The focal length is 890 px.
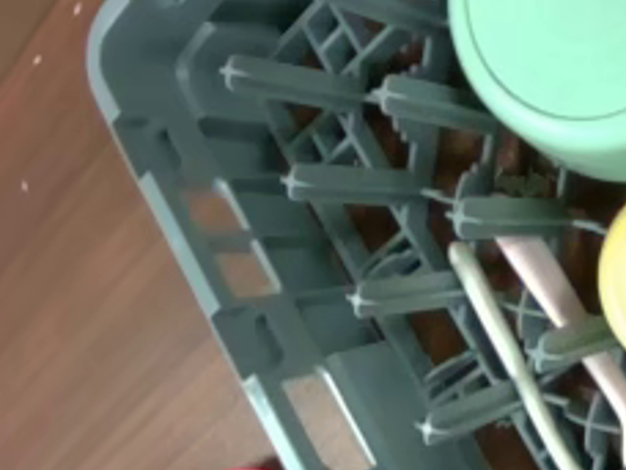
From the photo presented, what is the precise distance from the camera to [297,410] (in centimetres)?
37.0

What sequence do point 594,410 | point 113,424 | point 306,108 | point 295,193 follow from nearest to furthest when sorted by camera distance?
point 594,410 < point 295,193 < point 306,108 < point 113,424

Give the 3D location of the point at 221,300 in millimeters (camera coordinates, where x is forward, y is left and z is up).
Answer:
(362, 34, -26)

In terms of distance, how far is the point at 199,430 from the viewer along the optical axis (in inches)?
20.39

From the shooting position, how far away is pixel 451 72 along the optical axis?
39.0 cm

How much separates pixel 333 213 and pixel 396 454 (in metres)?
0.123

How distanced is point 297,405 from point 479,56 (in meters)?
0.167

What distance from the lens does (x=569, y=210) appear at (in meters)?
0.351

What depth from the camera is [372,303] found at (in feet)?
1.192

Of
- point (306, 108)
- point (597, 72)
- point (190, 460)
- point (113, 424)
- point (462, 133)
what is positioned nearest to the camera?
point (597, 72)

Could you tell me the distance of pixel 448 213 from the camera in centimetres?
39.5

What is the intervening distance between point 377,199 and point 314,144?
0.218 feet

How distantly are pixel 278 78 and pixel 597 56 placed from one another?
16.7 cm

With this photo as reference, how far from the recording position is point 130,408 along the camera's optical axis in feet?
1.823

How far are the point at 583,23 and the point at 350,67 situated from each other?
0.169 meters

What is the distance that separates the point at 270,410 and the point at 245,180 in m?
0.116

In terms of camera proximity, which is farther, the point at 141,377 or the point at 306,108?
the point at 141,377

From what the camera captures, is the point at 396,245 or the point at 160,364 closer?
the point at 396,245

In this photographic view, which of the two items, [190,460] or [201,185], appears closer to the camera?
[201,185]

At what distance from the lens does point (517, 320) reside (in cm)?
35.1

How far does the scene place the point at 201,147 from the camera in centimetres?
41.3

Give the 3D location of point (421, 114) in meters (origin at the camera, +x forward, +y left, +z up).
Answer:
(0.336, -0.041, 0.045)

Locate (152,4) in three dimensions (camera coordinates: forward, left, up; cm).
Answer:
(39.6, 6.3, 9.4)
